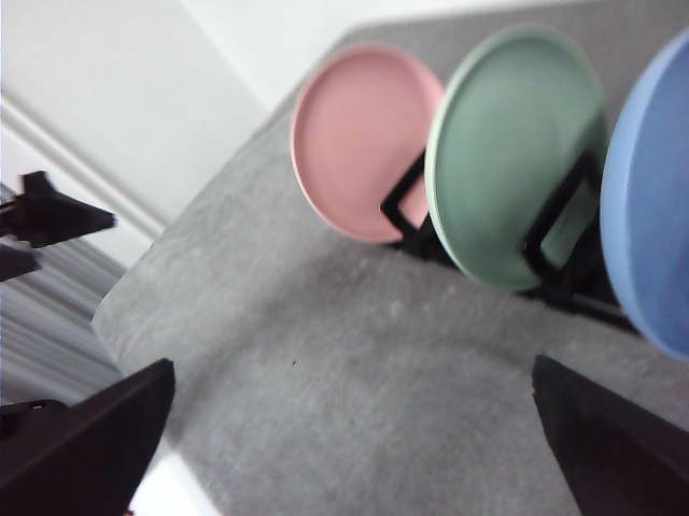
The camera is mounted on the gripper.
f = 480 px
wrist camera: gripper needs up or down to point at the green plate at pixel <520, 113>? -> Needs to go up.
The black rack at pixel <577, 287> is to the right of the end effector, true? -> yes
Distance the end effector must still advance to draw level with the blue plate at pixel <644, 196>? -> Estimated 14.8 centimeters.
Which way should the end effector shift to line up with the green plate at pixel <520, 113>, left or right? -> That's right.
Does the end effector need a leftward or rightward shift to align with the blue plate at pixel <644, 196>? -> Right, as far as I can tell.
Compute the up-down displacement of the blue plate at pixel <644, 196> from the gripper's pointing axis in the tool frame. -> 0.9 centimeters up in the wrist view.
